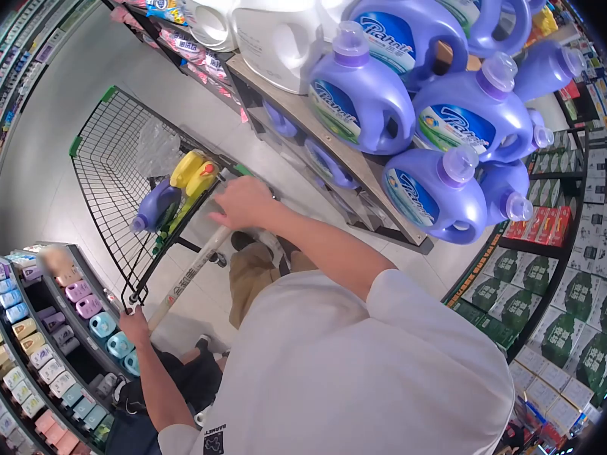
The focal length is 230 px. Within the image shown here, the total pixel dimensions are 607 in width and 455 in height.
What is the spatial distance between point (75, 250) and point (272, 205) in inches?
90.41

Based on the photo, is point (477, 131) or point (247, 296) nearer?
point (477, 131)

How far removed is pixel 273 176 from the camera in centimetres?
138.5

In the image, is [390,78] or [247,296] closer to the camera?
[390,78]

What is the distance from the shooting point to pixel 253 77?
19.93 inches

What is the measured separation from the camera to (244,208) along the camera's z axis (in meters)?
0.42

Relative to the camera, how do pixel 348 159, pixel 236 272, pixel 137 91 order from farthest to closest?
pixel 137 91 > pixel 236 272 > pixel 348 159

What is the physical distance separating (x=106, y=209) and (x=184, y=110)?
132.4cm

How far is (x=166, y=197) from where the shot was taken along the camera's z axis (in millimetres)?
761

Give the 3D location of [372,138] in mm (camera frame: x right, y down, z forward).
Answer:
(143, -182, 439)

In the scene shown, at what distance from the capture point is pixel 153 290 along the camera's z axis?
1523mm

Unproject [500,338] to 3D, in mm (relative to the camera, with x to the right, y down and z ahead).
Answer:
(1097, 595, 824)

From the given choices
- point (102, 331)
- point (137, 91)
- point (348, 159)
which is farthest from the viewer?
point (137, 91)

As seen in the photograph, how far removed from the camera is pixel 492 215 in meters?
0.36

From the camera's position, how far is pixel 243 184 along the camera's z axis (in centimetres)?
42.3

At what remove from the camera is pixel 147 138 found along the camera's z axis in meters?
0.83

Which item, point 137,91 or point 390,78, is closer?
point 390,78

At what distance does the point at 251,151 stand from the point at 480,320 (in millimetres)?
1778

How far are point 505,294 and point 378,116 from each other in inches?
58.92

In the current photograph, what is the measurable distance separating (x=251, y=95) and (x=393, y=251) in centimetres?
123.8

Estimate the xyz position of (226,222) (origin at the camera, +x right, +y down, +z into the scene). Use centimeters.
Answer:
(-14.8, -0.9, 43.0)

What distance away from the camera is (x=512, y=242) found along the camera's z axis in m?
1.29

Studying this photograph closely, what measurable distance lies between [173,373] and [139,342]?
2.252 feet
